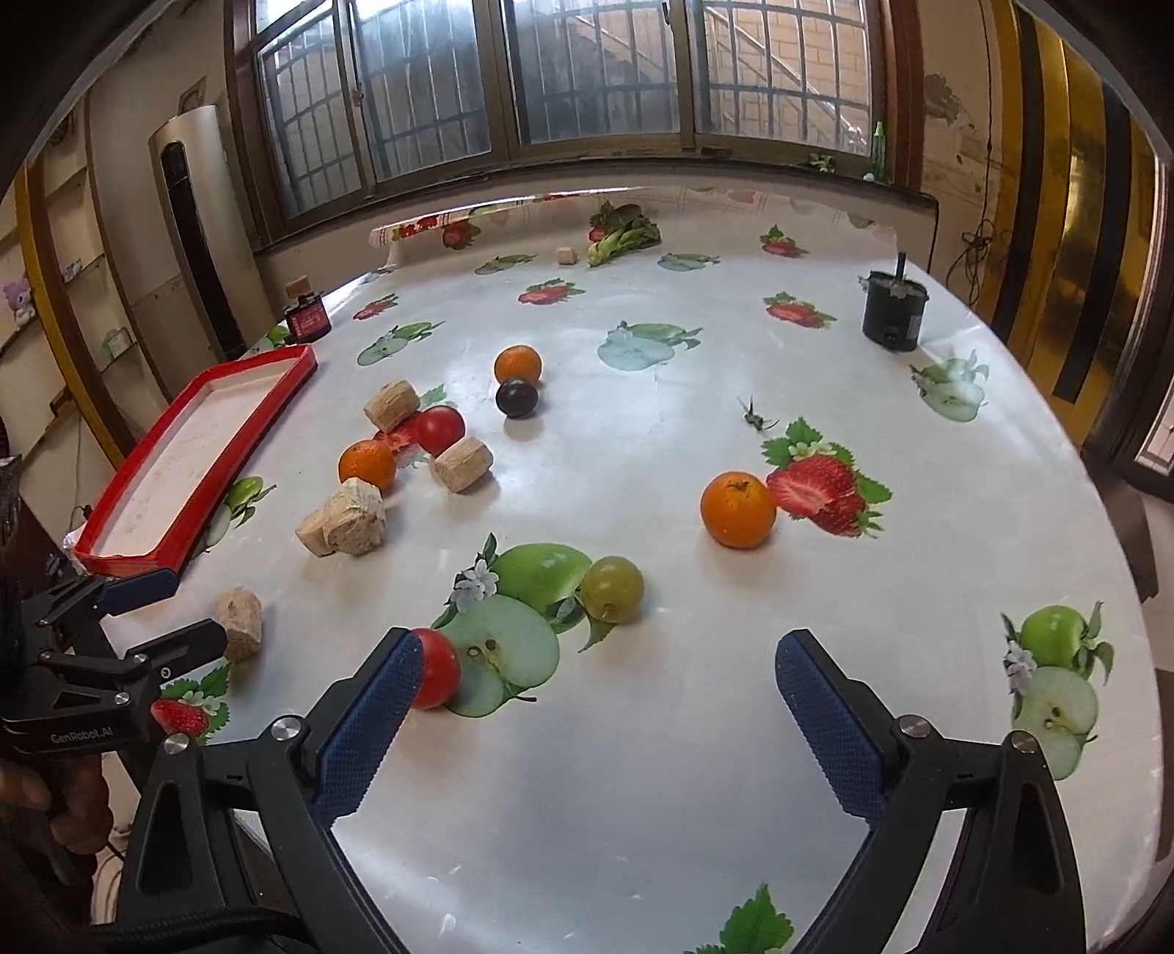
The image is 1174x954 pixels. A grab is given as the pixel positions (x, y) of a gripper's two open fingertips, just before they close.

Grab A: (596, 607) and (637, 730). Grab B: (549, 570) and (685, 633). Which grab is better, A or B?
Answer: B

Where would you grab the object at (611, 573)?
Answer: [[558, 605], [670, 591]]

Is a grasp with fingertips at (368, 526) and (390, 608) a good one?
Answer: No

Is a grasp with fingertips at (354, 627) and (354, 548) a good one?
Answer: No

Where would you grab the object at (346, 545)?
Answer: [[320, 562], [406, 500]]

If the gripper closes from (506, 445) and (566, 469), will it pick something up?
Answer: No

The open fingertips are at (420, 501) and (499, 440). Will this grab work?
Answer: Yes

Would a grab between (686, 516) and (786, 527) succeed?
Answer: Yes

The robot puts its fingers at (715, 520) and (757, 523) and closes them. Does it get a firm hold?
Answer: No

